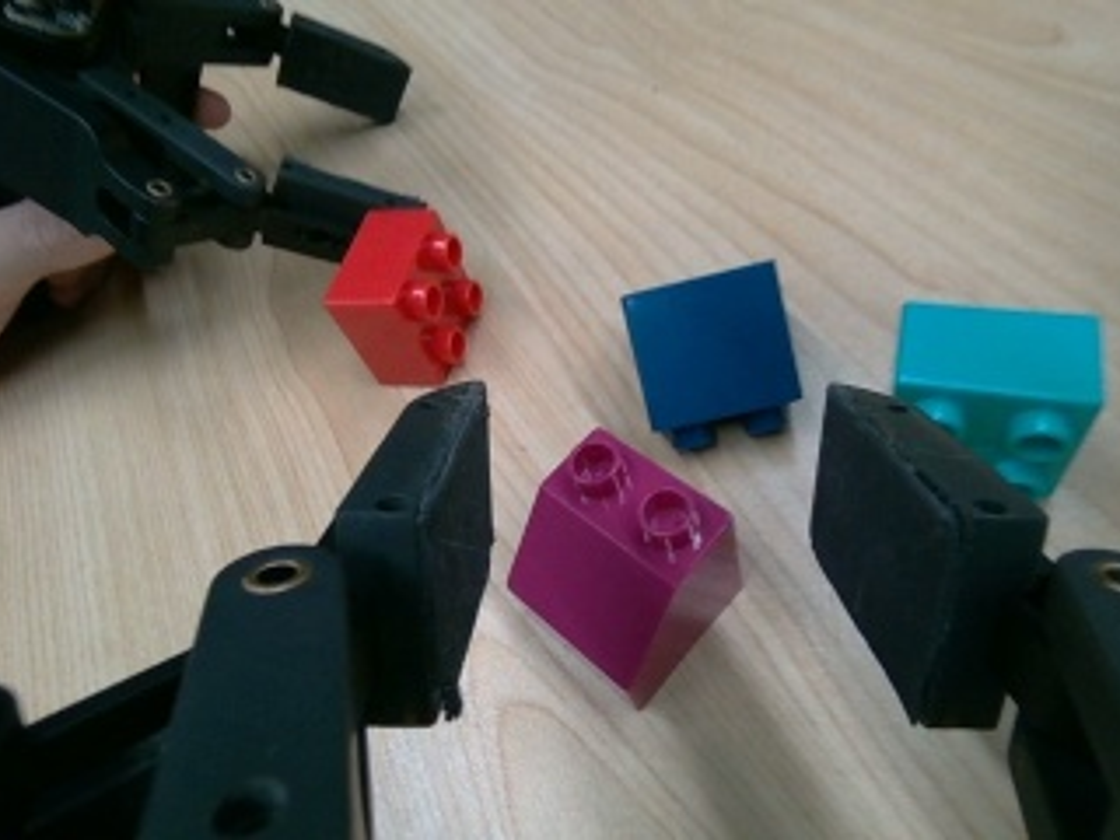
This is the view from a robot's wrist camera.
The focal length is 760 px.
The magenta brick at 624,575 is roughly 1.5 inches across.
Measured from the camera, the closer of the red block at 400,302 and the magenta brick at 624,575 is the magenta brick.
